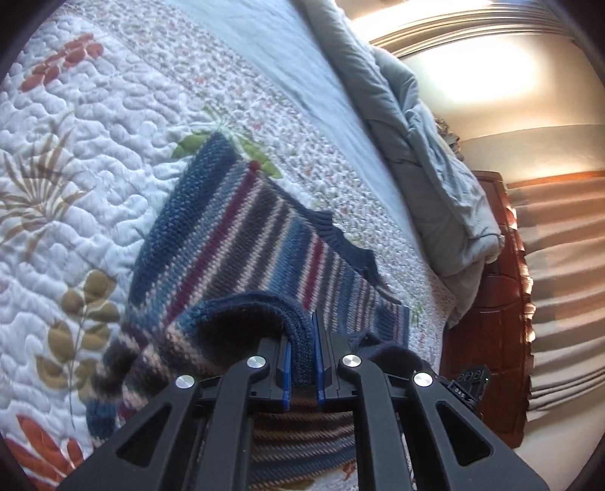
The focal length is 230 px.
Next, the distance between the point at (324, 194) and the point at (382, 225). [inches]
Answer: I get 8.5 inches.
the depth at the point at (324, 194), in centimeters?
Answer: I'd estimate 34.7 centimeters.
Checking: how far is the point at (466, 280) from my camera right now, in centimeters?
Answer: It's roughly 81.2 centimeters from the lens.
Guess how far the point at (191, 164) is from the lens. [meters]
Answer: 0.159 meters from the camera.
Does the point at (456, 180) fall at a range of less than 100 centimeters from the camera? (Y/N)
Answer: Y.
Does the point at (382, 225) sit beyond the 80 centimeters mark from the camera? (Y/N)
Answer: N.
